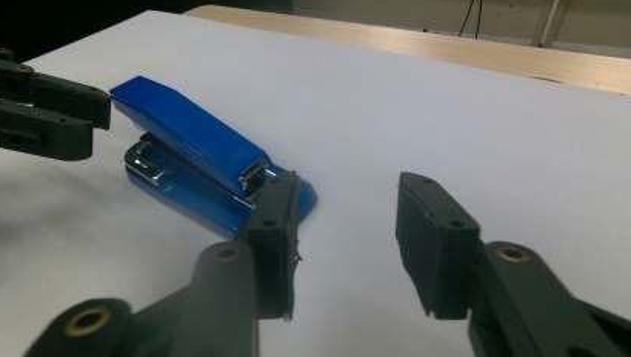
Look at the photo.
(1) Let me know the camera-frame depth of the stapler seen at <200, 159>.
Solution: Roughly 0.172 metres
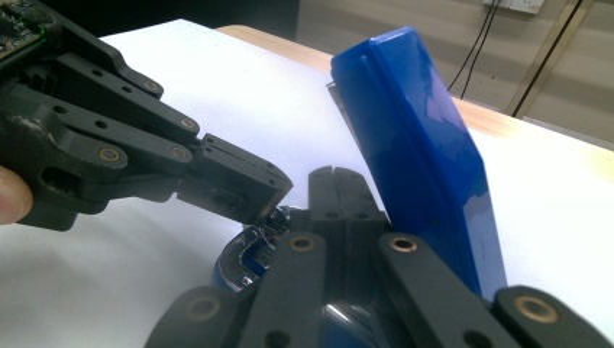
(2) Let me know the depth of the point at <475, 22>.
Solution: Roughly 1.123 metres
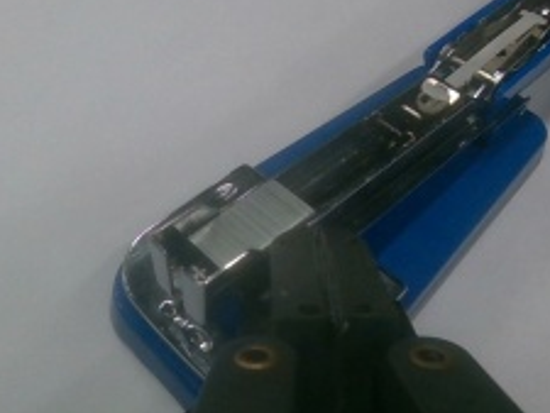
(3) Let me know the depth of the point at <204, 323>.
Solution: Roughly 0.087 metres
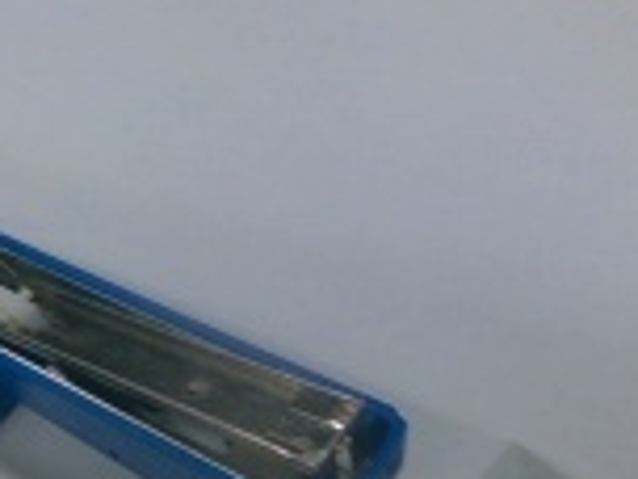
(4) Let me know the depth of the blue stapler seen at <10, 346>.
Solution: Roughly 0.158 metres
